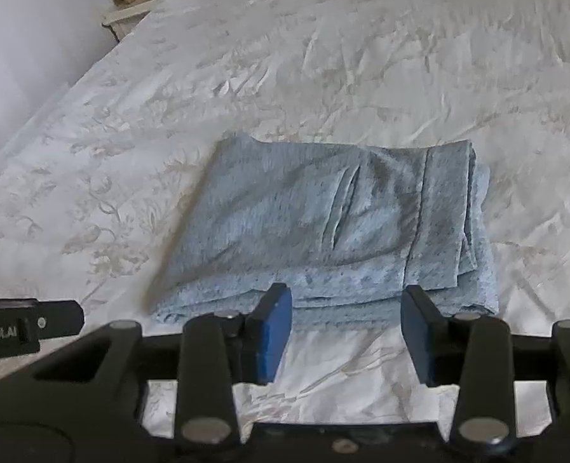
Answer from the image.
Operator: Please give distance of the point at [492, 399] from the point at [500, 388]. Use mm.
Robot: 4 mm.
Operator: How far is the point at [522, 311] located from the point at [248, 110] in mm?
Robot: 457 mm.
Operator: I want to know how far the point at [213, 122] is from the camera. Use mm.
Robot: 663 mm.
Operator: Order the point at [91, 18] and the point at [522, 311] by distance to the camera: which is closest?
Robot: The point at [522, 311].
